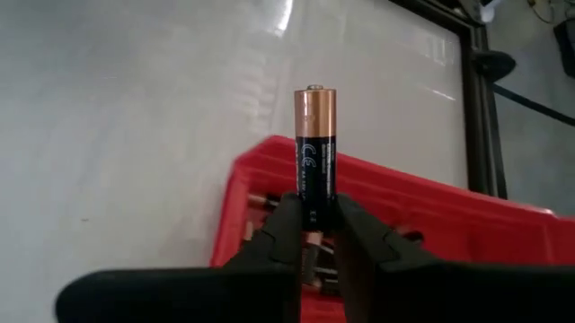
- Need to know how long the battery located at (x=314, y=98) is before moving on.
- 49 mm
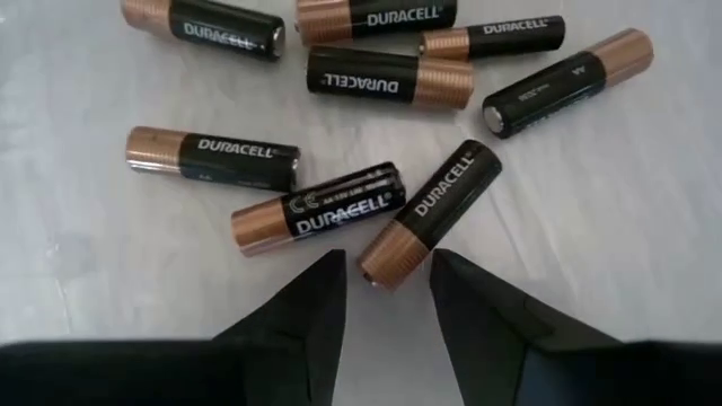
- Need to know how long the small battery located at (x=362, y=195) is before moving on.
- 44 mm
